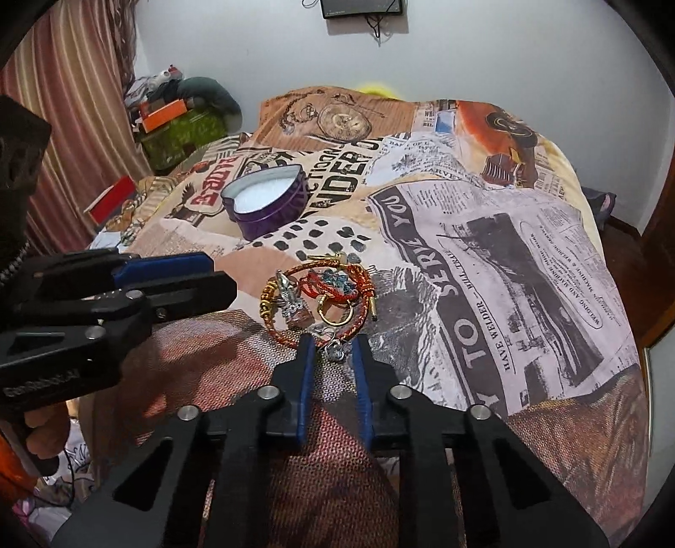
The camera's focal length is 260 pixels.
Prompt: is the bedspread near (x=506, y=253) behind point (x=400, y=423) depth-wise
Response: yep

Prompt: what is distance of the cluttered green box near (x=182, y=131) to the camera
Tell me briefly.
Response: The cluttered green box near (x=182, y=131) sits 47.1 inches from the camera.

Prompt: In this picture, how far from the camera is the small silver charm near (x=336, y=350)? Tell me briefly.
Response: The small silver charm near (x=336, y=350) appears at a camera distance of 4.8 inches.

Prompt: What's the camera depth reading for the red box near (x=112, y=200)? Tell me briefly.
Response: The red box near (x=112, y=200) is at a depth of 33.6 inches.

